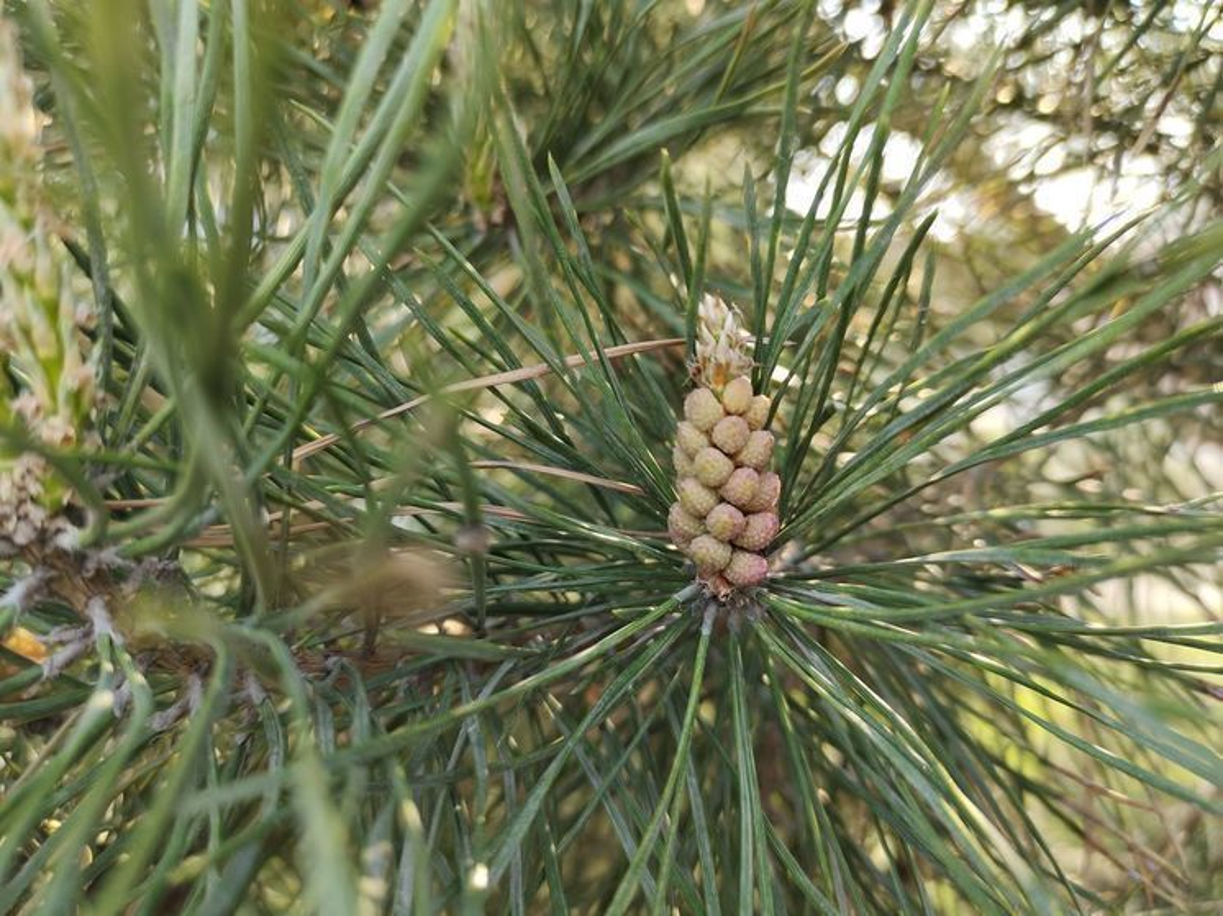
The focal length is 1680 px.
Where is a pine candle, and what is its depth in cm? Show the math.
Position in the image: (723, 462)
Edges: (717, 299), (727, 597)
Span in pixels = sqrt((727 - 717)^2 + (597 - 299)^2) = 298 px
Real span: about 4.3 cm
Distance = focal length * real span / span in pixels = 1680 * 4.3 / 298 = 24.2 cm
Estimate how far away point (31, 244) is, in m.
0.202
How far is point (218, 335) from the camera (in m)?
0.165
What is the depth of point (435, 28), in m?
0.172
